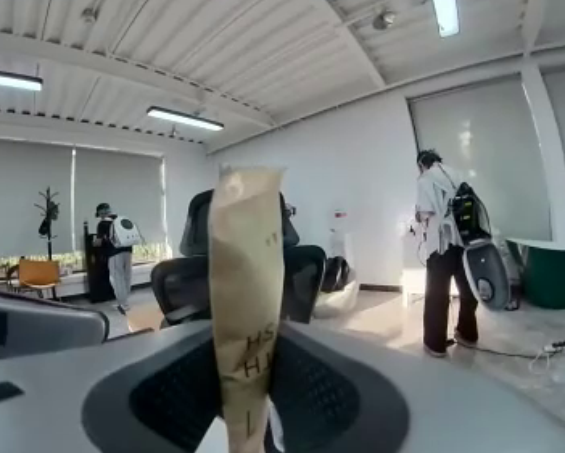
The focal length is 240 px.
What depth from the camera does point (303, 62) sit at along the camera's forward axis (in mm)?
2475

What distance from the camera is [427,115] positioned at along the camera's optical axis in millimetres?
2824

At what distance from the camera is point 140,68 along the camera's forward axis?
2.064 metres

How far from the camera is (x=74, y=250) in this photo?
10.244ft

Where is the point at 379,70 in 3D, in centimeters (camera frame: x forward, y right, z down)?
(263.2, 126.3, -193.4)

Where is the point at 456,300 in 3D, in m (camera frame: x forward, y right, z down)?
(2.447, 1.962, 0.859)

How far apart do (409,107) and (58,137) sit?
525.5cm

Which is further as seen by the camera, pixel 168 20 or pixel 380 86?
pixel 380 86

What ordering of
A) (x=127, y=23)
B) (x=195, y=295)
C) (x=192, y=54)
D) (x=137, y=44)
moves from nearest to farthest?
(x=195, y=295) < (x=127, y=23) < (x=137, y=44) < (x=192, y=54)

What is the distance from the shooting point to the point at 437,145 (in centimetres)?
281.5

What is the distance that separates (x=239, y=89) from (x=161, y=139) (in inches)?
78.62

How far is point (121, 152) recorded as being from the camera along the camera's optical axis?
3.625 meters

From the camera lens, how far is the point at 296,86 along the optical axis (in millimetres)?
3009

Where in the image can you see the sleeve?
(243, 313)

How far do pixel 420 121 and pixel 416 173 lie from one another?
28.06 inches

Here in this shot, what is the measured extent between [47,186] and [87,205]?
0.726m

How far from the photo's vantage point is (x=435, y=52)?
228.1cm

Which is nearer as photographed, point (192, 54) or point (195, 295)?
point (195, 295)
